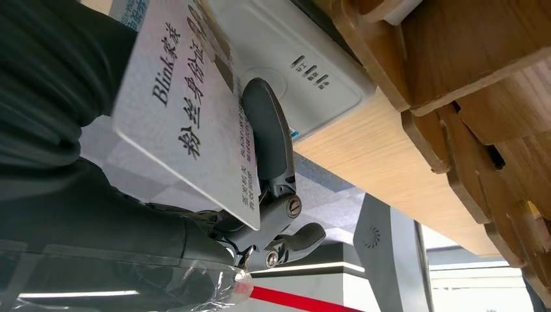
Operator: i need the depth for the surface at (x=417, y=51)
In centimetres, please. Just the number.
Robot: 8.2
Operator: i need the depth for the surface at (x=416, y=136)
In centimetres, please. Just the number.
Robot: 7.8
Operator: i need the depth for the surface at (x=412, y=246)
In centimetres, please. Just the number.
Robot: 118.1
